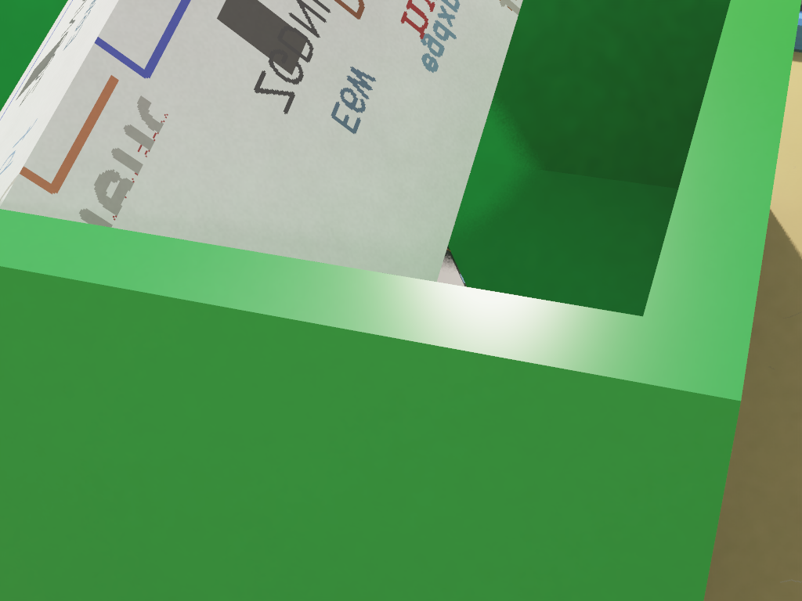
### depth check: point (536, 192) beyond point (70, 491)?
yep

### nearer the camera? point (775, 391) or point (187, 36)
Point (187, 36) is nearer.

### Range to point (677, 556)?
Depth: 5.3 inches.

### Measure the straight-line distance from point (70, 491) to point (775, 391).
Just about 8.0 inches.

